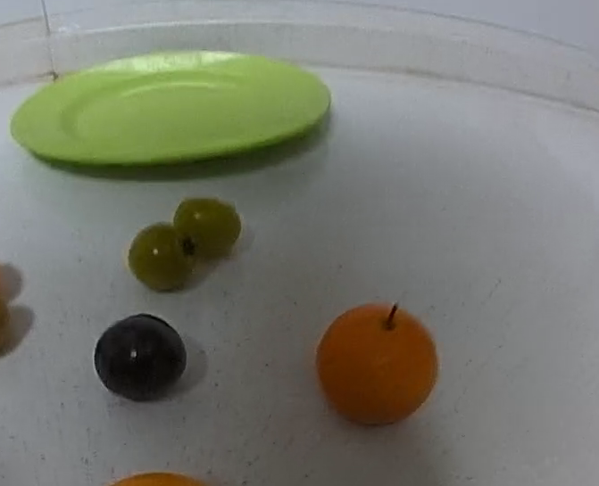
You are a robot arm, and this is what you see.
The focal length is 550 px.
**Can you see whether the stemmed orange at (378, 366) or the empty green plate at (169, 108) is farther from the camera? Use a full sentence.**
From the camera's viewpoint, the farther of the stemmed orange at (378, 366) and the empty green plate at (169, 108) is the empty green plate.

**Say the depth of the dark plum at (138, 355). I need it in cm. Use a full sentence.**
From the lens, the dark plum at (138, 355) is about 16.6cm away.

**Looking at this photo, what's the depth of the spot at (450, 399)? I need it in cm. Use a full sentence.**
The photo places the spot at (450, 399) at a depth of 19.2cm.

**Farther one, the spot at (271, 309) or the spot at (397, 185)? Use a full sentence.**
Between the spot at (397, 185) and the spot at (271, 309), the one that lies farther from the camera is the spot at (397, 185).

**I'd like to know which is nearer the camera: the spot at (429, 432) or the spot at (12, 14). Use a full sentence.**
In the comparison between the spot at (429, 432) and the spot at (12, 14), the closer to the camera is the spot at (429, 432).

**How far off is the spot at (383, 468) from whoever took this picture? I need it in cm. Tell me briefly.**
The spot at (383, 468) lies at roughly 16.4cm from the camera.

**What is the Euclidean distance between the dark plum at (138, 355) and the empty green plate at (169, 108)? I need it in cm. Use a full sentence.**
The distance from the dark plum at (138, 355) to the empty green plate at (169, 108) is 26.3cm.

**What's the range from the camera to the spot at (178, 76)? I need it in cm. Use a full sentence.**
From the viewpoint of this photo, the spot at (178, 76) is 43.9cm away.

